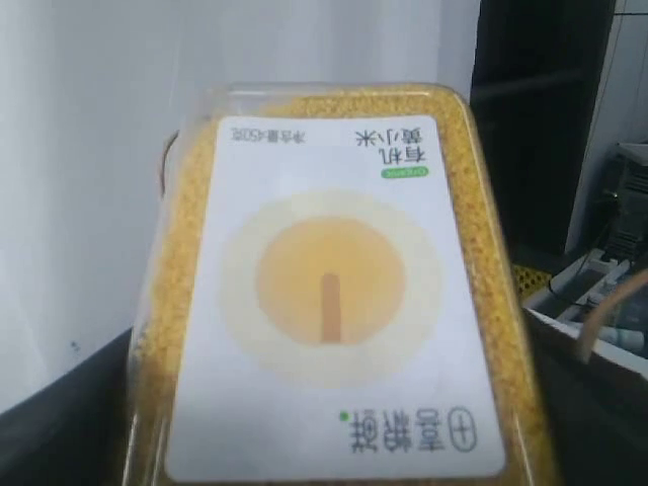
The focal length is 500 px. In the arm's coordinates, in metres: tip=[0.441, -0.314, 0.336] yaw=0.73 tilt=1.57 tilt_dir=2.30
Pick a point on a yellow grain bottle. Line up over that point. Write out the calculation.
Yellow grain bottle: at (334, 294)
Going straight down, the gripper lands at: (329, 353)
Error right in the picture ≈ 0.000 m
Error up in the picture ≈ -0.019 m (as if seen from straight overhead; perspective puts the point's pixel above the landing spot)
Picture right, in the arm's axes = (cos(yaw), sin(yaw)) = (cos(0.73), sin(0.73)) = (0.745, 0.667)
Picture up, in the arm's axes = (-sin(yaw), cos(yaw)) = (-0.667, 0.745)
Move = error right · picture right + error up · picture up = 0.000 · (0.745, 0.667) + (-0.019) · (-0.667, 0.745) = (0.013, -0.014) m
Goal = tip + move = (0.441, -0.314) + (0.013, -0.014) = (0.454, -0.328) m
Length of the move = √(0.013² + (-0.014)²) = 0.019 m
Lined up before moving (within 0.02 m)? 0.019 < 0.02, so yes
